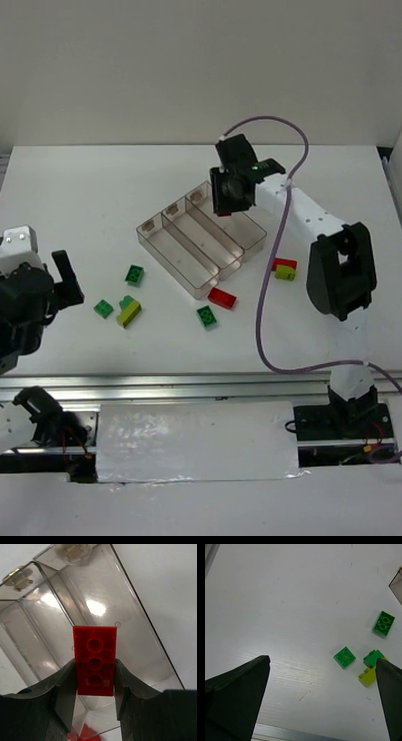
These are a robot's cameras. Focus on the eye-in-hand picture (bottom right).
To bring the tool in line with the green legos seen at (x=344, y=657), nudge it right.
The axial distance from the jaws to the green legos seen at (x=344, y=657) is 5.4 in.
